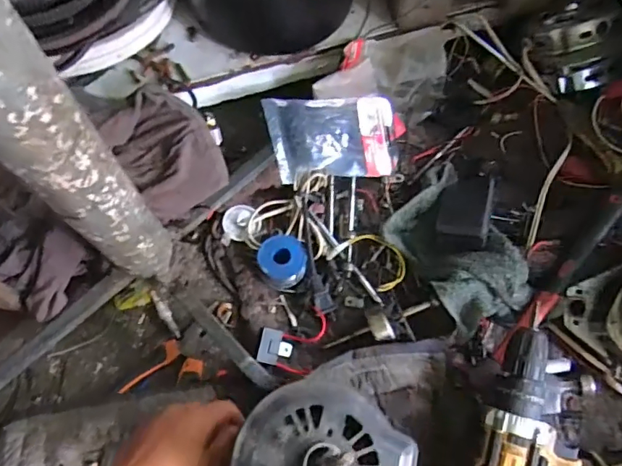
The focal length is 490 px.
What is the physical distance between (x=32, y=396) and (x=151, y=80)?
1.233ft

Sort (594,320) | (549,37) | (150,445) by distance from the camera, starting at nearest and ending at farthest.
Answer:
(150,445) < (594,320) < (549,37)

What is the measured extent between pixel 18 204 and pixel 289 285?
30.1 cm

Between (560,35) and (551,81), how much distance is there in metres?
0.057

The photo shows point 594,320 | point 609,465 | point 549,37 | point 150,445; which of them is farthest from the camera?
point 549,37

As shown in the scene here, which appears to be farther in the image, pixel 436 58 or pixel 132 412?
pixel 436 58

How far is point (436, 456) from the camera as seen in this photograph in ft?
1.687

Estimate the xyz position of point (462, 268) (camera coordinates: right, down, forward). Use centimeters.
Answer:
(16.0, 3.8, 51.8)

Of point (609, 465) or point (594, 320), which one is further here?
point (594, 320)

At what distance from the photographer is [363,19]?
2.039ft

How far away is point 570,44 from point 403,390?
0.444m

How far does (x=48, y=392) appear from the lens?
20.82 inches

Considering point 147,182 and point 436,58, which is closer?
point 147,182

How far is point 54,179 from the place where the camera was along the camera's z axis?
30.8 cm

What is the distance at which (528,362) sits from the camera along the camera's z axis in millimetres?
463

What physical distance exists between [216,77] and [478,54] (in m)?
0.350

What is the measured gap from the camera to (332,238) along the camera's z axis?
1.882 feet

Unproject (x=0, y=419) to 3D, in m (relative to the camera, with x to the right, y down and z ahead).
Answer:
(-0.329, 0.197, 0.517)

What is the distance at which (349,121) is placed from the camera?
612 mm

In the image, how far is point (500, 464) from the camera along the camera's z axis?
440 mm

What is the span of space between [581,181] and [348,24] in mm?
352

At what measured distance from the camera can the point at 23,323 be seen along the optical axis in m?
0.553

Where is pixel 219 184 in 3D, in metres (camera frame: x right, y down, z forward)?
(-0.102, -0.054, 0.543)
